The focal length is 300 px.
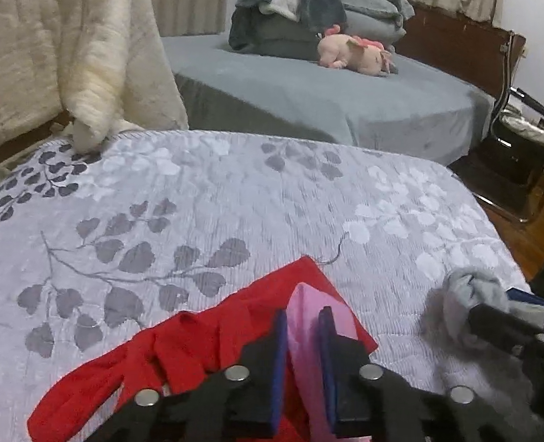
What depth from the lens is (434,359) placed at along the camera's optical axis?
14.1 centimetres

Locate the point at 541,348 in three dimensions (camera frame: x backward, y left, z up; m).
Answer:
(-0.075, -0.110, -0.052)

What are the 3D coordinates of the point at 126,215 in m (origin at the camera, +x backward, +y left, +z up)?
(-0.216, 0.117, 0.006)

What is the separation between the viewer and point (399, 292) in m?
0.179

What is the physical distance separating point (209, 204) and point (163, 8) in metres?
2.392

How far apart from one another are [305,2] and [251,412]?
4.513 ft

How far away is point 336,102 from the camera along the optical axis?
590 millimetres

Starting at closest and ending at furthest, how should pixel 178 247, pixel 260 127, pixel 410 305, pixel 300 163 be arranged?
pixel 410 305
pixel 178 247
pixel 300 163
pixel 260 127

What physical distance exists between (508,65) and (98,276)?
157.7 centimetres

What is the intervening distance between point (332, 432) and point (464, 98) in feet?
5.213

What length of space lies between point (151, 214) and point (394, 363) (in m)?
0.199

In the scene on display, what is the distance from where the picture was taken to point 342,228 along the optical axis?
8.84 inches

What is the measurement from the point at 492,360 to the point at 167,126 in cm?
53.8

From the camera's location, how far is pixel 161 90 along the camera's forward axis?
43.1cm

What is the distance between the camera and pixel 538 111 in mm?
859

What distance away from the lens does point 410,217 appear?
0.797 feet

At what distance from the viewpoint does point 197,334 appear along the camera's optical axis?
4.90 inches

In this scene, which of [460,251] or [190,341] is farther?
[460,251]

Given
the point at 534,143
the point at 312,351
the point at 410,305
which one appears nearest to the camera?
the point at 312,351

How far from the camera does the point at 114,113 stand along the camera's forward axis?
27.8cm

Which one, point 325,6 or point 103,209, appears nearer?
point 103,209

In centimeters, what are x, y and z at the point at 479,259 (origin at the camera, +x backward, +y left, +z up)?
(-20.4, -17.4, -3.0)
